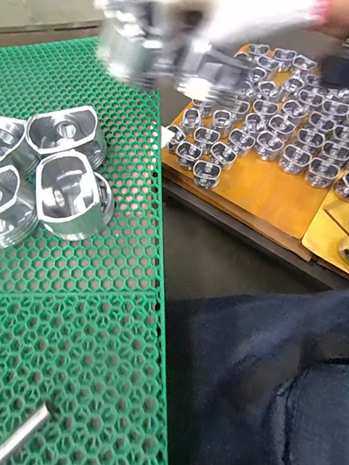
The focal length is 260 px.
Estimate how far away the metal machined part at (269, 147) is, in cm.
79.9
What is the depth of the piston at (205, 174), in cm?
76.4
